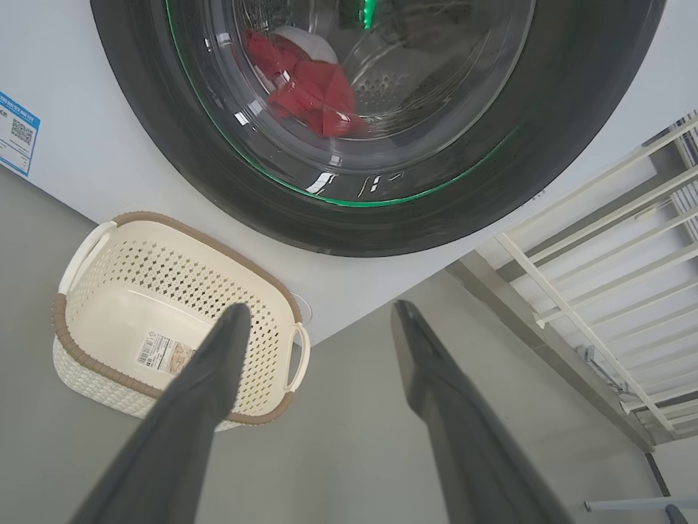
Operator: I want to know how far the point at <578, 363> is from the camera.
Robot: 172.0 cm.
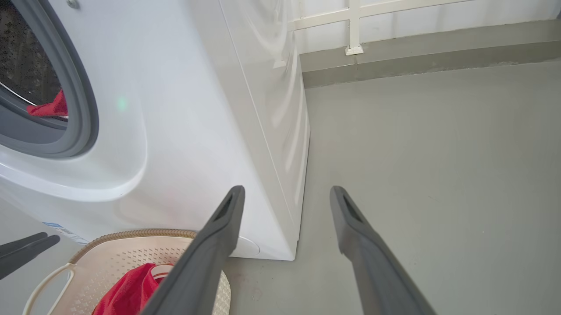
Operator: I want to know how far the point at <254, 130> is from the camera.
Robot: 22.5 cm.
